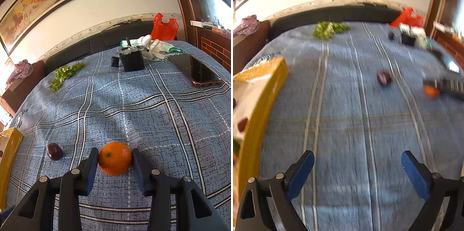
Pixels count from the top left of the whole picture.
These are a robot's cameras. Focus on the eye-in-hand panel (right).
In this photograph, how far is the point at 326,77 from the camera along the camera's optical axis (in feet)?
0.662

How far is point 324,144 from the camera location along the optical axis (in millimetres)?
134

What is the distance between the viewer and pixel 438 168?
0.352 ft

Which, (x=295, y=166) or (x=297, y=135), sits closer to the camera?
(x=295, y=166)

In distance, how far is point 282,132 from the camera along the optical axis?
0.470ft

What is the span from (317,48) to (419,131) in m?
0.316

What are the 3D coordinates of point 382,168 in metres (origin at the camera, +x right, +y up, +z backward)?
(0.038, -0.060, -0.116)

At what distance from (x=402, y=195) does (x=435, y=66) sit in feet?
1.125

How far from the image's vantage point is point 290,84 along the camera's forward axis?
199 mm

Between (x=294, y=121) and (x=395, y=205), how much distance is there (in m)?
0.168

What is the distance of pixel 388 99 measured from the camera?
0.569 ft

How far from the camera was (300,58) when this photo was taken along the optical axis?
25.0 centimetres

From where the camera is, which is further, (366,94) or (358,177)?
(366,94)

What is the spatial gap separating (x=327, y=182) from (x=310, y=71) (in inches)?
8.00

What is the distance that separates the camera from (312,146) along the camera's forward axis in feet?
0.437

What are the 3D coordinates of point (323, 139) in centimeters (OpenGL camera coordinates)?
(-3.1, -3.0, -13.8)

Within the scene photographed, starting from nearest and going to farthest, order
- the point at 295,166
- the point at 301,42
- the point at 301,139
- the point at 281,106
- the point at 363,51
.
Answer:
the point at 295,166, the point at 301,139, the point at 281,106, the point at 363,51, the point at 301,42
